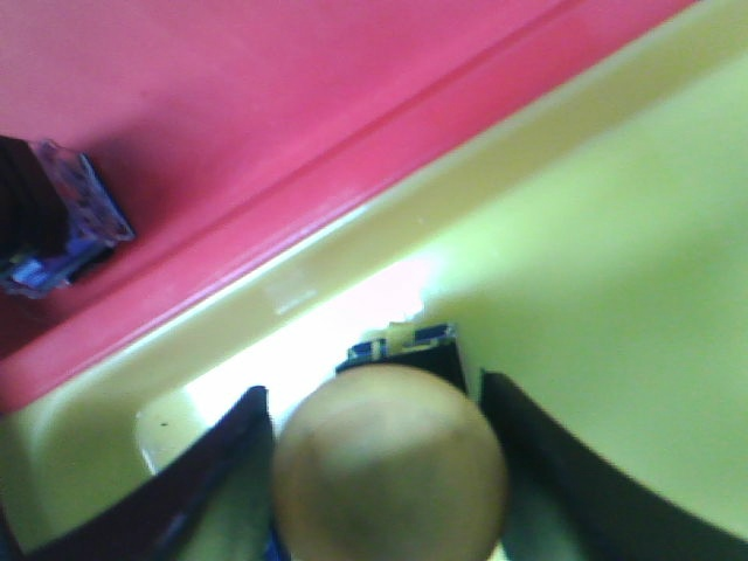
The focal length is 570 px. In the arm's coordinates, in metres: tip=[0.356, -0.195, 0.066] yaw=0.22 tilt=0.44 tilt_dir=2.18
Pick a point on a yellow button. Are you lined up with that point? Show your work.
Yellow button: pixel (393, 468)
Going straight down, the gripper lands at: (385, 424)
Offset right in the picture ≈ 0.005 m
Offset up in the picture ≈ -0.001 m
Picture right, in the arm's axes = (cos(yaw), sin(yaw)) = (cos(0.22), sin(0.22)) = (0.976, 0.218)
Picture up, in the arm's axes = (-sin(yaw), cos(yaw)) = (-0.218, 0.976)
Move = offset right · picture right + offset up · picture up = 0.005 · (0.976, 0.218) + (-0.001) · (-0.218, 0.976) = (0.005, 0.000) m
Goal = tip + move = (0.356, -0.195) + (0.005, 0.000) = (0.361, -0.195) m
Length of the move = √(0.005² + 0.000²) = 0.005 m
Lined up (within 0.02 m)? 0.005 < 0.02, so yes
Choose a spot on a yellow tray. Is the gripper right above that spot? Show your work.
Yellow tray: pixel (608, 234)
Going straight down, the gripper lands at: (385, 424)
Offset right in the picture ≈ 0.054 m
Offset up in the picture ≈ 0.042 m
Picture right, in the arm's axes = (cos(yaw), sin(yaw)) = (cos(0.22), sin(0.22)) = (0.976, 0.218)
Picture up, in the arm's axes = (-sin(yaw), cos(yaw)) = (-0.218, 0.976)
Move = offset right · picture right + offset up · picture up = 0.054 · (0.976, 0.218) + 0.042 · (-0.218, 0.976) = (0.044, 0.053) m
Goal = tip + move = (0.356, -0.195) + (0.044, 0.053) = (0.400, -0.142) m
Length of the move = √(0.044² + 0.053²) = 0.069 m
Lined up (within 0.02 m)? 0.069 ≥ 0.02, so no
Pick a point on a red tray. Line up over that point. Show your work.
Red tray: pixel (234, 105)
Going straight down, the gripper lands at: (385, 424)
Offset right in the picture ≈ -0.053 m
Offset up in the picture ≈ 0.085 m
Picture right, in the arm's axes = (cos(yaw), sin(yaw)) = (cos(0.22), sin(0.22)) = (0.976, 0.218)
Picture up, in the arm's axes = (-sin(yaw), cos(yaw)) = (-0.218, 0.976)
Move = offset right · picture right + offset up · picture up = -0.053 · (0.976, 0.218) + 0.085 · (-0.218, 0.976) = (-0.070, 0.071) m
Goal = tip + move = (0.356, -0.195) + (-0.070, 0.071) = (0.286, -0.124) m
Length of the move = √((-0.070)² + 0.071²) = 0.100 m
Already lined up (within 0.02 m)? 0.100 ≥ 0.02, so no
